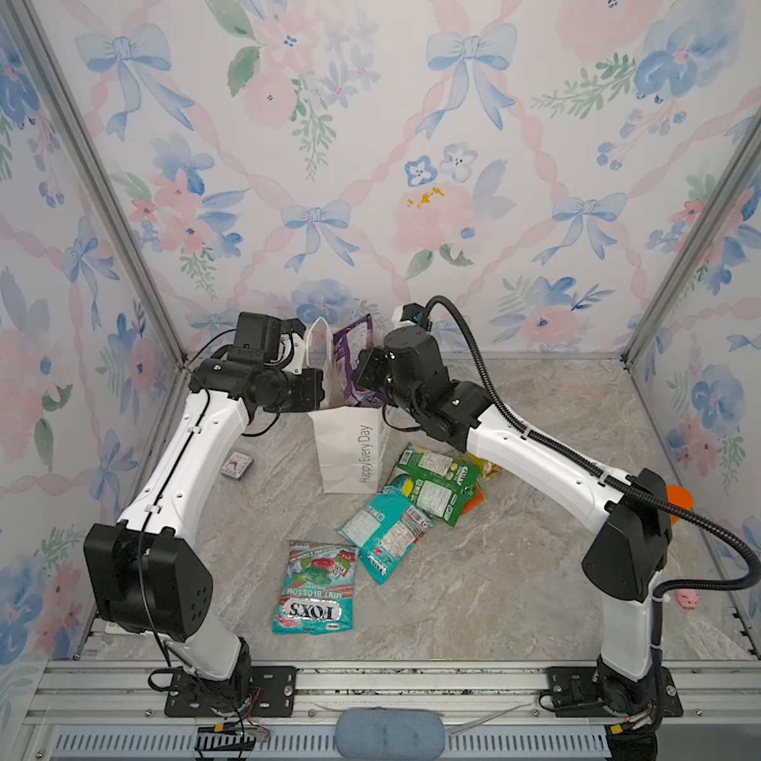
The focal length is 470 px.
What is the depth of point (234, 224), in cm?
99.4
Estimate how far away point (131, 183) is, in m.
0.919
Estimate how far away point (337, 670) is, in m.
0.785
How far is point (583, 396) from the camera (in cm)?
115.6
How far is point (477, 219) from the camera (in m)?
0.987
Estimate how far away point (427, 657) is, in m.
0.794
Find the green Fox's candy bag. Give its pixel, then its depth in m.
(441, 483), 0.946 m
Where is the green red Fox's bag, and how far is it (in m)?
(318, 595), 0.831 m
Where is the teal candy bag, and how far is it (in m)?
(389, 529), 0.895 m
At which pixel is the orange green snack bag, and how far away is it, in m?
(479, 498), 0.953 m
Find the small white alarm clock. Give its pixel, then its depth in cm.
(238, 464), 99.8 cm
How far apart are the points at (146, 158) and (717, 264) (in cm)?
113.9
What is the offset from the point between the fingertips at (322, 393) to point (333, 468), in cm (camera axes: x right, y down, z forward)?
1.2, 14.2, 7.2
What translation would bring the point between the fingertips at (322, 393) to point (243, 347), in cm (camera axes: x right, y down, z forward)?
-8.1, -5.6, -20.3
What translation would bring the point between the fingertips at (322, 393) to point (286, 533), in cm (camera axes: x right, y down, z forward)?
-8.2, 27.1, 9.7
